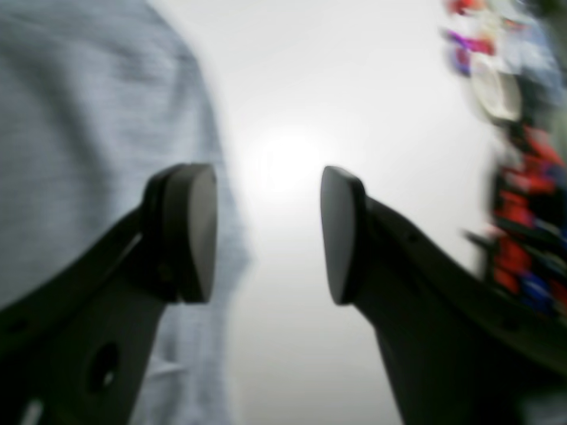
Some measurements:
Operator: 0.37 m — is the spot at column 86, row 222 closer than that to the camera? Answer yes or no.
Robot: yes
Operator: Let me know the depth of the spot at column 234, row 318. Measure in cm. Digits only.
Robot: 25.1
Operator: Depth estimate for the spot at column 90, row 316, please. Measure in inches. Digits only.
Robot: 2.4
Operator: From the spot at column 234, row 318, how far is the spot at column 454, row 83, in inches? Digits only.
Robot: 21.0
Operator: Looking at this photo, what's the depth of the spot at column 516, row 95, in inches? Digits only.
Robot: 26.0
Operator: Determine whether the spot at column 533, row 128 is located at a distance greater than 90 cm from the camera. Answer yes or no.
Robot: no
